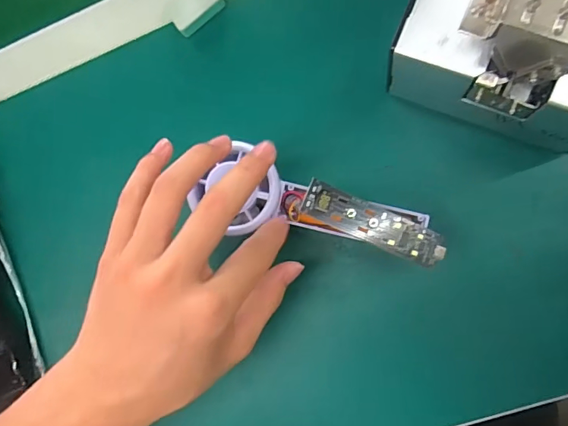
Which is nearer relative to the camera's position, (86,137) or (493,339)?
(493,339)

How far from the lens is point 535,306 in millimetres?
300

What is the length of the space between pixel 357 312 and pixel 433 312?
0.175 ft

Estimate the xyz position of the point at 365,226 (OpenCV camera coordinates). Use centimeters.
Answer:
(5.0, 0.9, 27.6)

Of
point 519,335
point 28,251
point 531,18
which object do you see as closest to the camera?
point 531,18

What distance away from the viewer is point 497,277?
30.6 centimetres

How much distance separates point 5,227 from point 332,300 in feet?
0.893

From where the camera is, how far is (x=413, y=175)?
325 millimetres

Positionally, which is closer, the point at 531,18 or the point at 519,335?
the point at 531,18

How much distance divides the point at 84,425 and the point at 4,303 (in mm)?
176

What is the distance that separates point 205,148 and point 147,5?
6.90 inches

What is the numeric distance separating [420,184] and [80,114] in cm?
27.9

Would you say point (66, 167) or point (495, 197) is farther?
point (66, 167)

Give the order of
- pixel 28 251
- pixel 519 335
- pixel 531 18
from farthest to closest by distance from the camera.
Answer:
pixel 28 251 > pixel 519 335 > pixel 531 18

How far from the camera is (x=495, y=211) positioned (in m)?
0.307

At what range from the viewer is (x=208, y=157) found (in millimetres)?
242

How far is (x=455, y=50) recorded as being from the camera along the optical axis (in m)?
0.241

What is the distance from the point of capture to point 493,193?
12.05 inches

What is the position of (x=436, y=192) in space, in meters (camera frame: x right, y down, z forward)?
(0.107, -0.014, 0.318)

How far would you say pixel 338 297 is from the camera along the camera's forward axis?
1.080 ft

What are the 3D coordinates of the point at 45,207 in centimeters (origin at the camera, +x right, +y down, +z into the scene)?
(-19.9, -0.4, 38.3)

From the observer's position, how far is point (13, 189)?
15.06 inches

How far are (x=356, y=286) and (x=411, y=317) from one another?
1.75 inches
